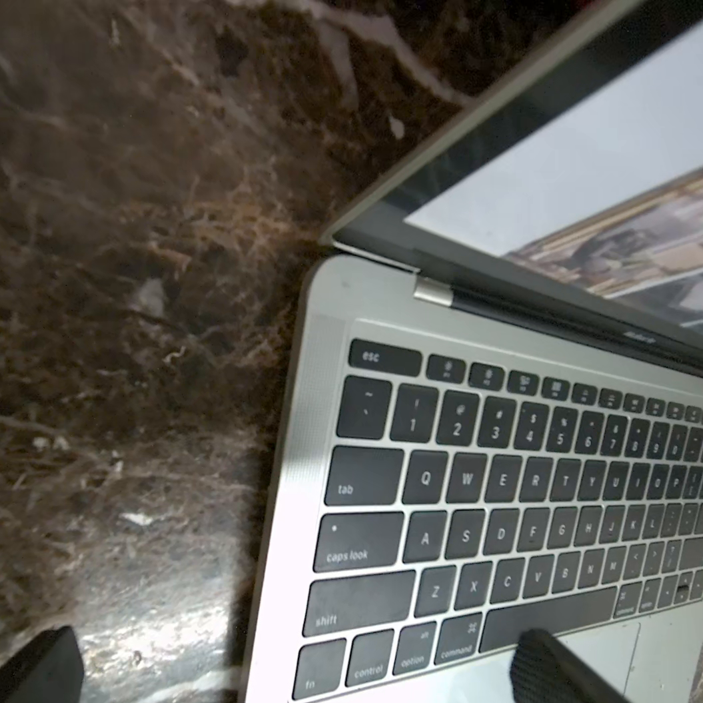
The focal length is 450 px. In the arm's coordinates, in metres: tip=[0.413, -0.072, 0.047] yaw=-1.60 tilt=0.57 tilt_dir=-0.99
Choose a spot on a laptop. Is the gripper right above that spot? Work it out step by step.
Laptop: at (656, 237)
Spot straight below the gripper: (237, 574)
Error right in the picture ≈ 0.085 m
Error up in the picture ≈ 0.084 m
Picture right, in the arm's axes = (cos(yaw), sin(yaw)) = (cos(-1.60), sin(-1.60)) = (-0.029, -1.000)
Picture up, in the arm's axes = (-sin(yaw), cos(yaw)) = (1.000, -0.029)
Move = error right × picture right + error up × picture up = 0.085 × (-0.029, -1.000) + 0.084 × (1.000, -0.029) = (0.082, -0.087) m
Target = tip + move = (0.413, -0.072) + (0.082, -0.087) = (0.495, -0.159) m
Distance to move = √(0.082² + (-0.087)²) = 0.120 m
Lined up (within 0.02 m)? 0.120 ≥ 0.02, so no
